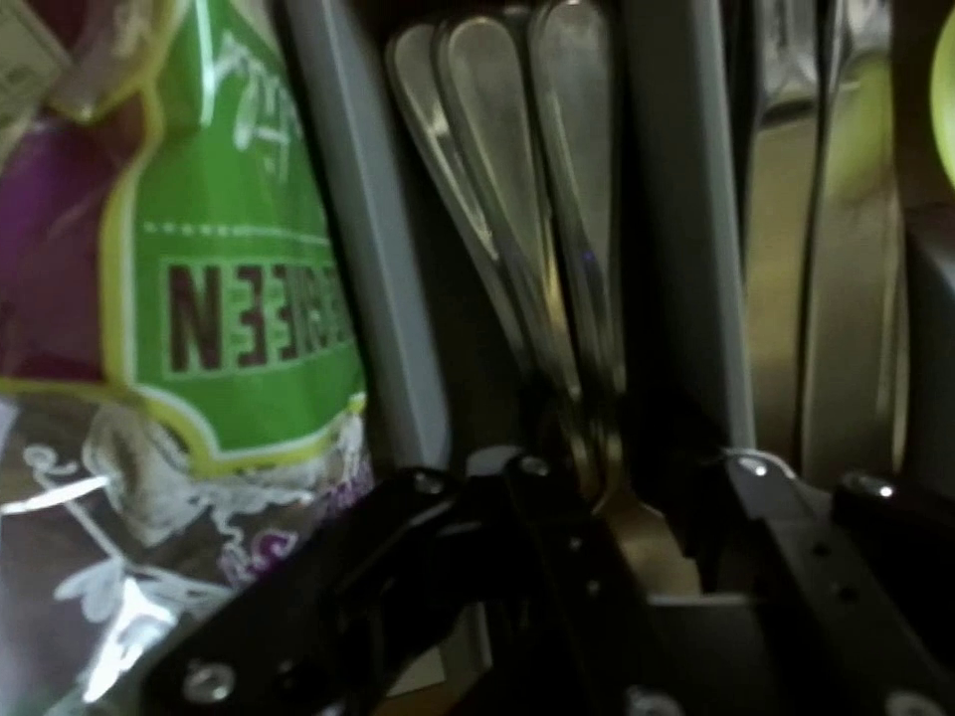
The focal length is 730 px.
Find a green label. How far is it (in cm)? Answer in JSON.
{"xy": [235, 351], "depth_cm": 9.3}
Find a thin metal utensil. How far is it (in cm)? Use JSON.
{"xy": [858, 222], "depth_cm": 16.1}
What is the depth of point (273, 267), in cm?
9.6
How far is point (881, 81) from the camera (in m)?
0.152
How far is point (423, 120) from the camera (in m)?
0.160
